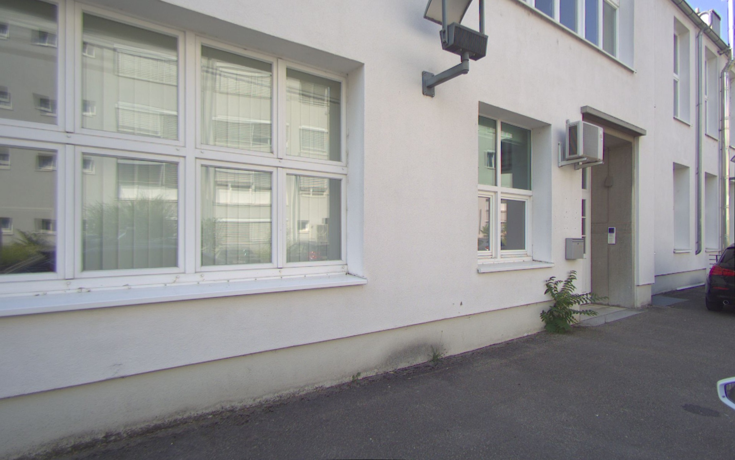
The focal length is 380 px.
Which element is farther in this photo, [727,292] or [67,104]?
[727,292]

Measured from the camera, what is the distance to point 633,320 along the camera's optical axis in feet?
21.1

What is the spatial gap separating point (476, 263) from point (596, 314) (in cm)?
324

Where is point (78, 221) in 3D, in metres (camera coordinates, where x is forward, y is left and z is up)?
(3.02, 2.34, 0.09)

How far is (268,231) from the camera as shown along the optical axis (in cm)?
364

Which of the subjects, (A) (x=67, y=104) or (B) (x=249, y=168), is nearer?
(A) (x=67, y=104)

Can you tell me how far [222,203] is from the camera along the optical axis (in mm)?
3710

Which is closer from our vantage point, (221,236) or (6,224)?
(221,236)

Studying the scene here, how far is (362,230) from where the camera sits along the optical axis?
3878 millimetres

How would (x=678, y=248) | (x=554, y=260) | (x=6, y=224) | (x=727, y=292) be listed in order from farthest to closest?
(x=678, y=248)
(x=6, y=224)
(x=727, y=292)
(x=554, y=260)

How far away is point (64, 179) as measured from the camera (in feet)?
8.98

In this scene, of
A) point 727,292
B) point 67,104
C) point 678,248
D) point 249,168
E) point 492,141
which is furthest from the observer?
point 678,248

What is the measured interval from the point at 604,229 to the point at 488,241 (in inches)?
163

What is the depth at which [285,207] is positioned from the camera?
4069mm

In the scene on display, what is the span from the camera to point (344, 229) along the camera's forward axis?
4.09 m

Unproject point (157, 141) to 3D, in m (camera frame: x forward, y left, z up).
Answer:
(3.08, 1.74, 0.72)

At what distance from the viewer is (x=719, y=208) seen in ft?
41.9

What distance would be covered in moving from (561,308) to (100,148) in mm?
6148

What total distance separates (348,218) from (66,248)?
236cm

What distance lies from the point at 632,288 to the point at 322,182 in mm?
7112

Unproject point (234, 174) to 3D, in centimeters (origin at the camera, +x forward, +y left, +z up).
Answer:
(379, 137, 57)

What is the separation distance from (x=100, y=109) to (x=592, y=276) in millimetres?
8983

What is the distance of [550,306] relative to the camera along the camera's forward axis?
567 centimetres
